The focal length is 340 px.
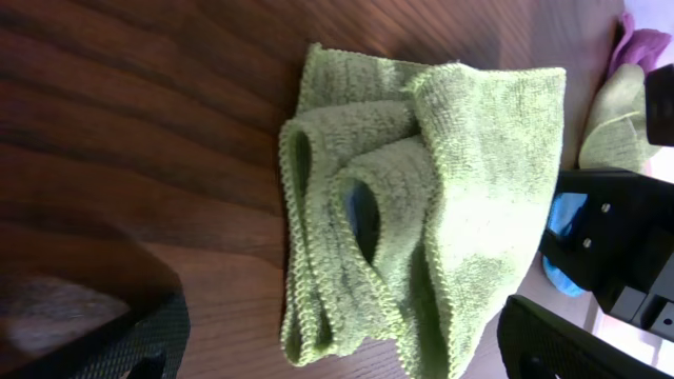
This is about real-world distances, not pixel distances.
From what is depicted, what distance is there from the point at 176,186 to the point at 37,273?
0.035 m

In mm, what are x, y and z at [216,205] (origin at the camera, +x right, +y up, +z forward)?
(-37, -5, 102)

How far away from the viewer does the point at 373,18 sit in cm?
13.3

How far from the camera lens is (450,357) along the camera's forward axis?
12.2cm

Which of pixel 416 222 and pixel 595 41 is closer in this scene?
pixel 416 222

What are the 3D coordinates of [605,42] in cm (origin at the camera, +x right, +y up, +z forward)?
(33.1, 18.4, 42.1)

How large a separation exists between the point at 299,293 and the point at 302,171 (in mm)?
43

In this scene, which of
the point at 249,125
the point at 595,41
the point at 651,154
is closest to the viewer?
the point at 249,125

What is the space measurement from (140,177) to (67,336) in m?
0.041

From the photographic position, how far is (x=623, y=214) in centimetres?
17.1

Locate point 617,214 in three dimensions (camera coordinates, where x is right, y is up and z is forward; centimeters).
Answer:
(14.2, -1.2, 17.3)

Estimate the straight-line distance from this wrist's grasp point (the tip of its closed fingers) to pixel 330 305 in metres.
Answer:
0.020

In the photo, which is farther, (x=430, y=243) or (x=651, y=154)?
(x=651, y=154)

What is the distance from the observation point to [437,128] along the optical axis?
116 mm

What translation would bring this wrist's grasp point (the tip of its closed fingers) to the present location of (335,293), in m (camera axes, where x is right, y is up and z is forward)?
(0.000, -0.001, 0.019)

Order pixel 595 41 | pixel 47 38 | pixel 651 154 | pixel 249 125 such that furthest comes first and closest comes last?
1. pixel 651 154
2. pixel 595 41
3. pixel 249 125
4. pixel 47 38

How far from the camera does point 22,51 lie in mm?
67

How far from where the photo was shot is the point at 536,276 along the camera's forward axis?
0.393 m

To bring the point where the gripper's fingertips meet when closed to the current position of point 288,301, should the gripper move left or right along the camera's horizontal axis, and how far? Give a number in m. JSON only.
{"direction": "left", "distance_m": 0.018}

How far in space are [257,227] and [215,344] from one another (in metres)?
0.040

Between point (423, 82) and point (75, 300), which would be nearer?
point (75, 300)

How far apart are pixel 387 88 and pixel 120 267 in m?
0.112

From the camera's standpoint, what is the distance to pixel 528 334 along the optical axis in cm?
8.1

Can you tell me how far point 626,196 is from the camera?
0.170 metres

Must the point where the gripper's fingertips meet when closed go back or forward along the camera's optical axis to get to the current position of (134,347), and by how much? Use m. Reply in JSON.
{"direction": "back", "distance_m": 0.023}

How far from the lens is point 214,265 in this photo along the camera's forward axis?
0.105m

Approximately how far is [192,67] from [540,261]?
42.4 centimetres
